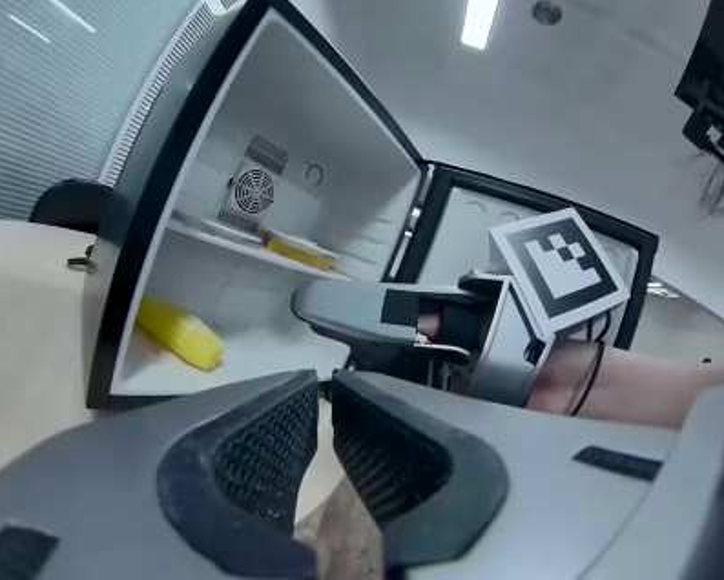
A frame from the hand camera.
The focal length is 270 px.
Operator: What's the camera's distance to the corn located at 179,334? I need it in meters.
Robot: 0.293
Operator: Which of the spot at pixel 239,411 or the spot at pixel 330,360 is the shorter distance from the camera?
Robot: spot at pixel 239,411
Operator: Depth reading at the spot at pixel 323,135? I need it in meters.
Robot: 0.420
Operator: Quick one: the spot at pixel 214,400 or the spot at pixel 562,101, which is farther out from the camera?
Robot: spot at pixel 562,101
